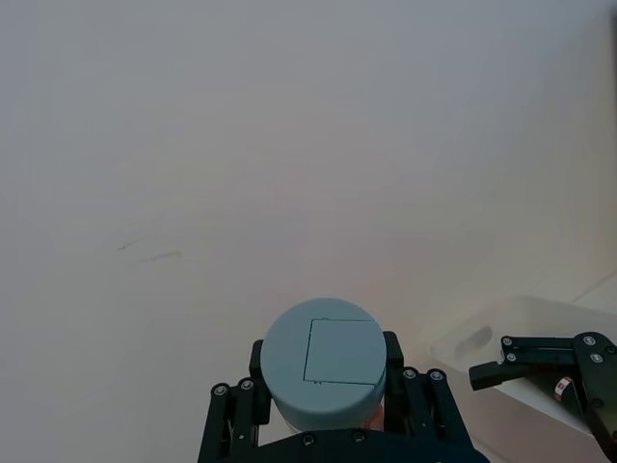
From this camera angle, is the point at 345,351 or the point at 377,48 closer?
the point at 345,351

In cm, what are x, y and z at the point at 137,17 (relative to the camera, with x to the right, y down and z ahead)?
(-16.9, -20.3, 36.8)

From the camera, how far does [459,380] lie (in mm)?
457

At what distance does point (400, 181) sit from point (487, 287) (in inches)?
9.83

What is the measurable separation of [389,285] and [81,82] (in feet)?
1.411

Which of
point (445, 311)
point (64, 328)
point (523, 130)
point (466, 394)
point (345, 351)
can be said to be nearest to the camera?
point (345, 351)

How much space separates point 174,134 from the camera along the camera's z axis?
1.291ft

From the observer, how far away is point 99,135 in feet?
1.193

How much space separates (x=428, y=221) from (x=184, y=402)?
1.291ft

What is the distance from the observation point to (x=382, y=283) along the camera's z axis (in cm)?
52.3

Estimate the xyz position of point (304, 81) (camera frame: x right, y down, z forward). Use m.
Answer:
(-0.007, -0.171, 0.450)

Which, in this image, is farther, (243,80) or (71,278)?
(243,80)

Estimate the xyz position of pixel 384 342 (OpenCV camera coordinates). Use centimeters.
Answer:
(3.1, 4.9, 15.9)

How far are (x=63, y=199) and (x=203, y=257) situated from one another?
0.473ft

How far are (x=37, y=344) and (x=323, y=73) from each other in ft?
1.366

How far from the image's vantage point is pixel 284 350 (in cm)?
16.0

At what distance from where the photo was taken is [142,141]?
0.380 meters

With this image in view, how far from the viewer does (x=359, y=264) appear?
504mm

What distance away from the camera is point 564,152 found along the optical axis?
675mm

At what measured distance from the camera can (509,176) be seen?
61.8cm

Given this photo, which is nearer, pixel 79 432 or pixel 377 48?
pixel 79 432

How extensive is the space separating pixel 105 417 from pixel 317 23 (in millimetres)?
492

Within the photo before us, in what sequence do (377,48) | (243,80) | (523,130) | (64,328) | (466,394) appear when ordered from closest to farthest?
(64,328) → (243,80) → (466,394) → (377,48) → (523,130)
